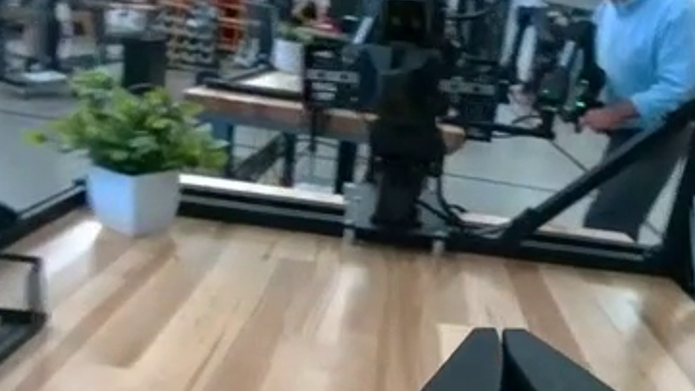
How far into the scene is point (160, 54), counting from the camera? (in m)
4.804 m
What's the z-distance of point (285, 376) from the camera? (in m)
0.461 m
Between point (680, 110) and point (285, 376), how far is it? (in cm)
54.7 cm
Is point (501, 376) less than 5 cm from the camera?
no
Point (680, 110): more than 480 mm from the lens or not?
yes
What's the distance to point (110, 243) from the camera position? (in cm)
67.8 cm
